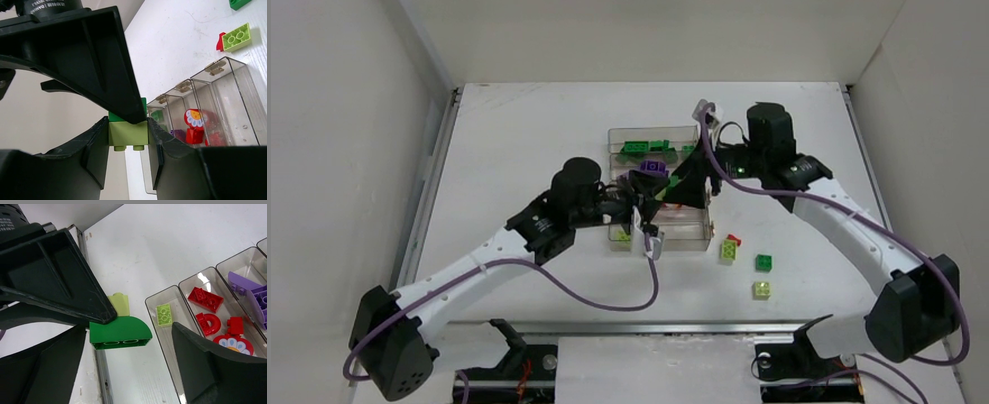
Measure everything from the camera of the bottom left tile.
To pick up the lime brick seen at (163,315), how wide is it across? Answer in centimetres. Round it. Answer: Roughly 3 cm
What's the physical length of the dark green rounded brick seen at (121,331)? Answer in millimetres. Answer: Roughly 46 mm
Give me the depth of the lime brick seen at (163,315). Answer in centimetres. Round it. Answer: Roughly 37 cm
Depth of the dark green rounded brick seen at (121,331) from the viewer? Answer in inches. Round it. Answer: Roughly 5 in
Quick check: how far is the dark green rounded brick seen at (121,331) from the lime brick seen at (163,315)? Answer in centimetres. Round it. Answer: Roughly 26 cm
